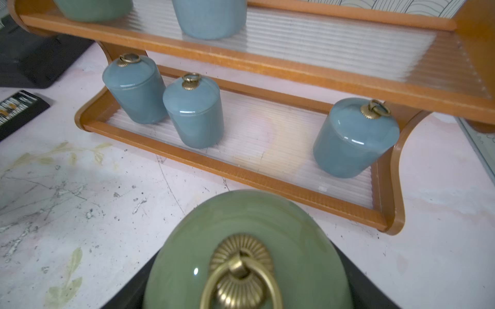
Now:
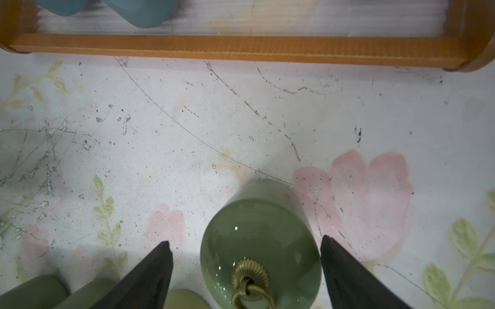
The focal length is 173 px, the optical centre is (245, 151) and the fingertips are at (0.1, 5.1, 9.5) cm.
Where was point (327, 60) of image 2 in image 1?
[306, 203]
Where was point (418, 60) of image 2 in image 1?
[360, 219]
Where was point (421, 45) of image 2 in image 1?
[360, 210]
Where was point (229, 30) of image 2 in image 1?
[245, 165]
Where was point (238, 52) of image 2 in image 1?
[250, 181]
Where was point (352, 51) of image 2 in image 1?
[321, 202]
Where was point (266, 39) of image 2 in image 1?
[269, 179]
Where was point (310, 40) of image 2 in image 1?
[296, 187]
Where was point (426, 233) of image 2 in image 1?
out of view
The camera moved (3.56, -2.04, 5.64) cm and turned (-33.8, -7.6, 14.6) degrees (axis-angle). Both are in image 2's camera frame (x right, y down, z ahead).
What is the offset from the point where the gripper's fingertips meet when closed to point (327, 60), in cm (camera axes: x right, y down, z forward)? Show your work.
In image 1: (306, 203)
Lens distortion: small, but non-square pixels can throw off triangulation
Estimated depth ≈ 14.7 cm
Right of the camera ≈ 7.0 cm
Down from the camera ≈ -7.2 cm
Offset = (right, down, depth) - fingertips = (7.0, -7.2, 14.7) - (0.1, 5.1, 9.5) = (6.9, -12.3, 5.2) cm
Between the fingers? no
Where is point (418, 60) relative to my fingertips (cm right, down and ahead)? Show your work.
In image 1: (360, 219)
Lens distortion: small
Corrected for the turn = (360, 219) rotated by (33.8, 7.6, -14.6) degrees = (398, 78)
Shift in x = 398 - 418 = -20 px
Pixels from centre = 398 - 245 = 153 px
Depth = (focal length · move right - pixels from centre · move ahead) / shift = (173 · 3.56 - 153 · 5.64) / (-20) = (615.88 - 862.92) / (-20) = -247.04 / (-20) = 12.4 cm
Right of the camera ≈ 12.4 cm
Down from the camera ≈ -6.0 cm
Offset = (right, down, depth) - fingertips = (12.4, -6.0, 12.4) - (0.1, 5.1, 9.5) = (12.3, -11.1, 2.9) cm
Between the fingers? no
